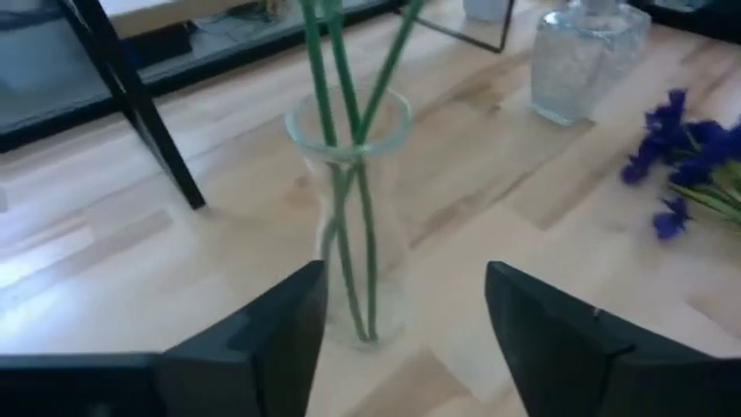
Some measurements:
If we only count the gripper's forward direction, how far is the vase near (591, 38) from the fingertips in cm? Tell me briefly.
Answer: 23.4 centimeters along the approach axis.
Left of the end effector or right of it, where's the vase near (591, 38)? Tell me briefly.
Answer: From what I can see, right.
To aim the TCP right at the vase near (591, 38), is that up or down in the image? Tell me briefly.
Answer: Head up to aim at the vase near (591, 38).
